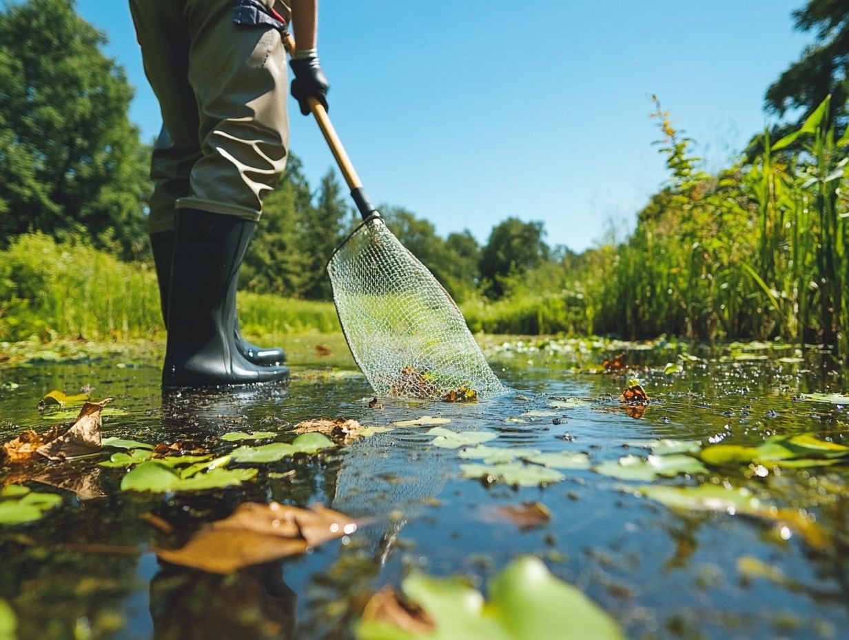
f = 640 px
**State how much farther from the camera the black glove @ (308, 83) is than the fallen leaf on water @ (258, 536). Round it.**
3 ft

**Who's farther from the camera here, the lily pad @ (175, 483) or the wet boot @ (208, 304)?**
the wet boot

**How far does the fishing net lie from the point of view of this shot? Round it.**
4 ft

**Camera distance of the surface at (211, 258)? Round it.**
4 ft

**How far off is the surface at (232, 72) from whoever took this picture? Round it.**
4 ft

**depth from camera for the surface at (413, 378)
Round it.**
4 ft

